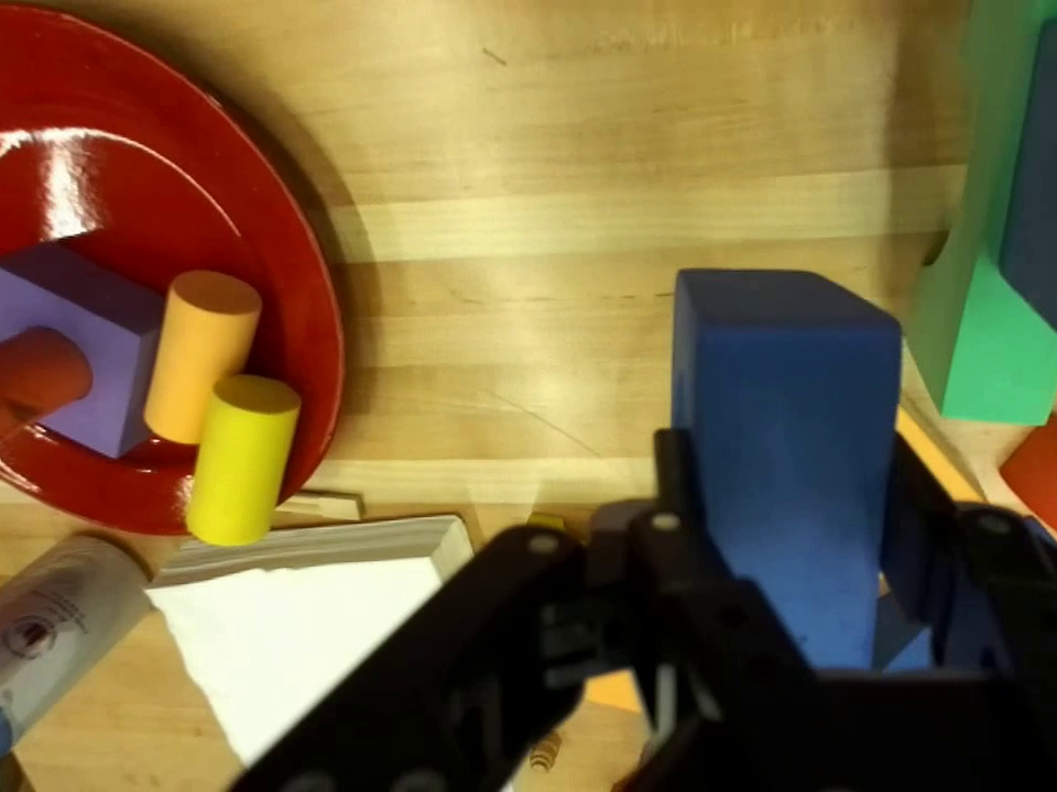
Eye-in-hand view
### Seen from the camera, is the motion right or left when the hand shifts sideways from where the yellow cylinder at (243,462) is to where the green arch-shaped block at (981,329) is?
Right

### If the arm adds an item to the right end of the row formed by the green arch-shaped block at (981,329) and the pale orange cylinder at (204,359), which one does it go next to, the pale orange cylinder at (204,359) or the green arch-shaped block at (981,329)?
The green arch-shaped block

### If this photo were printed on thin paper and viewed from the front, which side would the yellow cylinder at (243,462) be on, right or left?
Left

